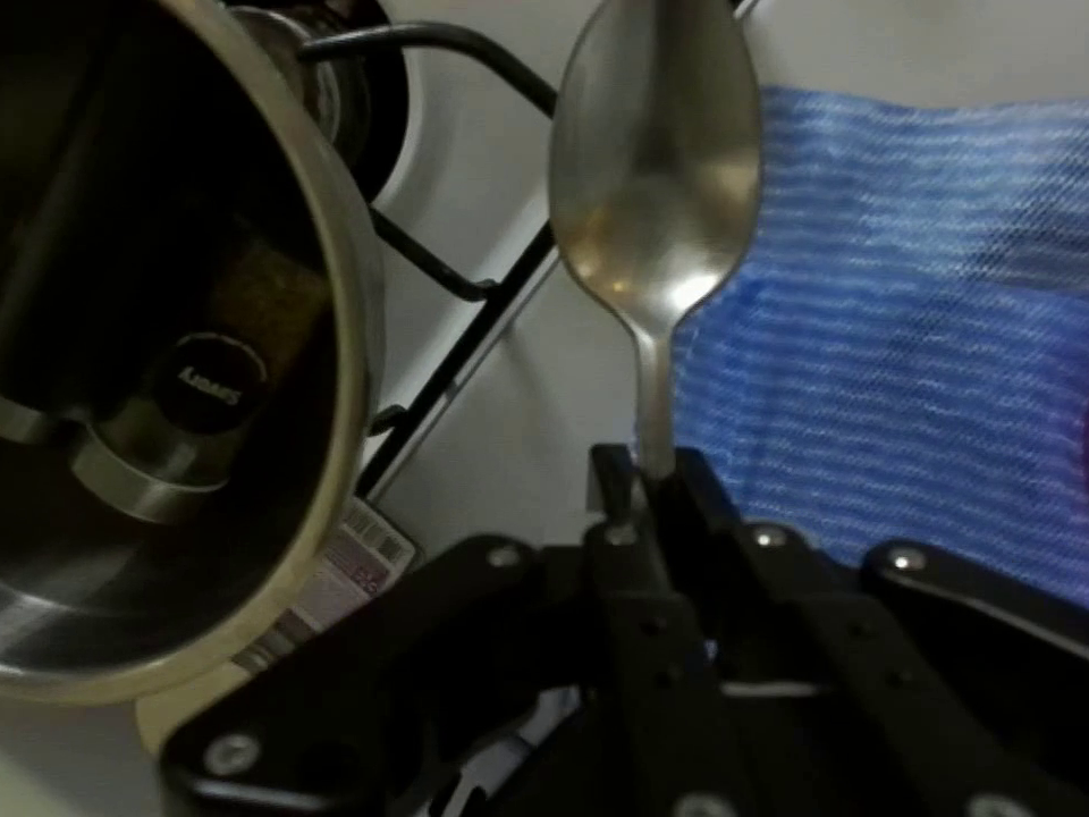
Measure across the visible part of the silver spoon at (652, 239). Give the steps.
True span ≈ 3.8 cm
Endpoints: (556, 239), (751, 239)
Apparent span = 751 − 556 = 195 px
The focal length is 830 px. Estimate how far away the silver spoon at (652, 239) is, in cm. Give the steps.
Distance = focal length × true span ÷ apparent span = 830 × 3.8 ÷ 195 = 16.2 cm
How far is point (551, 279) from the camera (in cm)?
27.2
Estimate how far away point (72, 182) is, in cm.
18.9
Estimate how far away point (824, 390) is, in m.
0.244
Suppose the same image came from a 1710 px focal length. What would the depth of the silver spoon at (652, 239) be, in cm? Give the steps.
Distance = focal length × true span ÷ apparent span = 1710 × 3.8 ÷ 195 = 33.3 cm
